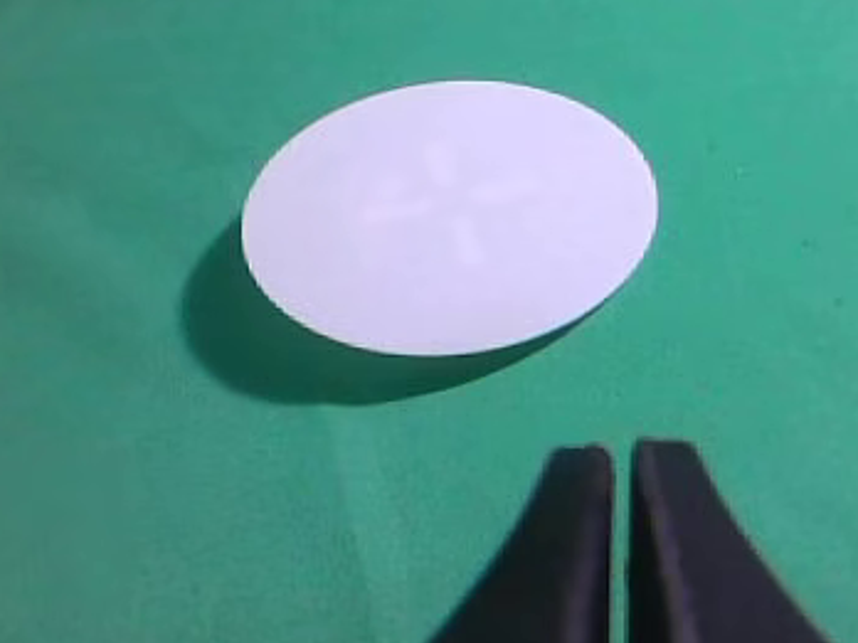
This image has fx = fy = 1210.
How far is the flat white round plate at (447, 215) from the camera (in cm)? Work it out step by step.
Physical size ~ 11.8 cm
Opposite edges: (242, 219), (657, 219)
Apparent size = 657 - 242 = 415 px
Distance from the camera = focal length * physical size / apparent size = 1210 * 11.8 / 415 = 34.4 cm
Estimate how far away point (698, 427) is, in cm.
28.3
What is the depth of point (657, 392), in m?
0.292
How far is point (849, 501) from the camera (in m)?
0.261
